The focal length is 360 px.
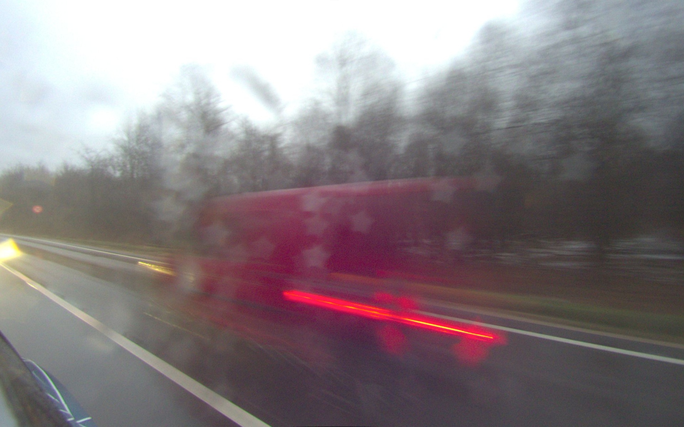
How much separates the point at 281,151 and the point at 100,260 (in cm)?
1914

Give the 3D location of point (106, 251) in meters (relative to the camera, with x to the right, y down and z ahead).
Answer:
(-11.54, 1.89, 17.83)

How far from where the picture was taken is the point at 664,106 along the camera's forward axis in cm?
821

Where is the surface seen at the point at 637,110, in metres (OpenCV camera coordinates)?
(7.60, -2.49, 8.98)

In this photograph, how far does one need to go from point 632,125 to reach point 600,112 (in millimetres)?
2736

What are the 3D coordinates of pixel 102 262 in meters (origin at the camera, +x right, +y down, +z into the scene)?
(-8.23, 1.70, 12.48)

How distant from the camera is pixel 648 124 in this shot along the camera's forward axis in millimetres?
10225

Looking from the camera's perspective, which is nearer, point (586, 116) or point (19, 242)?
point (586, 116)

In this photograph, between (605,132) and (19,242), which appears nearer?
(605,132)

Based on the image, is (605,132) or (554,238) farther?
(605,132)

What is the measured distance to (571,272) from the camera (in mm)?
1825

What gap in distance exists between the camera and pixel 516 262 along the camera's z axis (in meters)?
1.99

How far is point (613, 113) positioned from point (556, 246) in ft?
32.6

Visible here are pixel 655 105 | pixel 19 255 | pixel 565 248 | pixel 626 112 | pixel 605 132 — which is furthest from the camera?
pixel 19 255

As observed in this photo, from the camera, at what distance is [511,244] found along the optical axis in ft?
6.60

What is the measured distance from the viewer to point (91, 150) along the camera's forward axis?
45447mm

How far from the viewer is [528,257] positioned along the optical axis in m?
1.95

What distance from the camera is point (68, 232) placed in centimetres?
4550

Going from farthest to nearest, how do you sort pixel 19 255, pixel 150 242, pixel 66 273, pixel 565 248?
pixel 19 255 > pixel 150 242 > pixel 66 273 > pixel 565 248

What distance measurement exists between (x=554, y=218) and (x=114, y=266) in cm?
1263

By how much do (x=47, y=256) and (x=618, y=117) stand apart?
4714 cm

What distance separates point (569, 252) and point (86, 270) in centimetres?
1239

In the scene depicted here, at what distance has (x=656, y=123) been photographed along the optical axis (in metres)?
10.1
